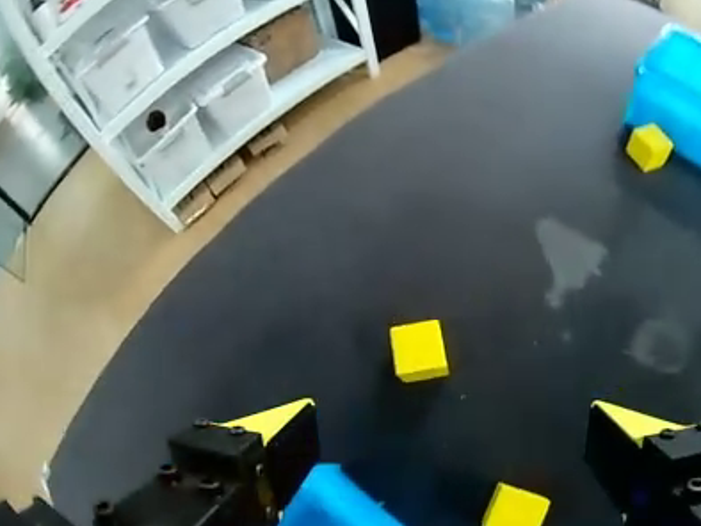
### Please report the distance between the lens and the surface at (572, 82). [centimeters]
Close to 33.2 cm.

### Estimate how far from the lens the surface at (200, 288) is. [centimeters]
About 32.6 cm.

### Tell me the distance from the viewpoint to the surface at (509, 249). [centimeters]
25.9 cm, roughly.

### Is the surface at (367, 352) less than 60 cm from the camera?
Yes

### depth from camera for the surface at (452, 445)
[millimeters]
The depth is 208 mm.

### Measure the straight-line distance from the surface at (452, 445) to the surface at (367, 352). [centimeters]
About 8.5 cm apart.

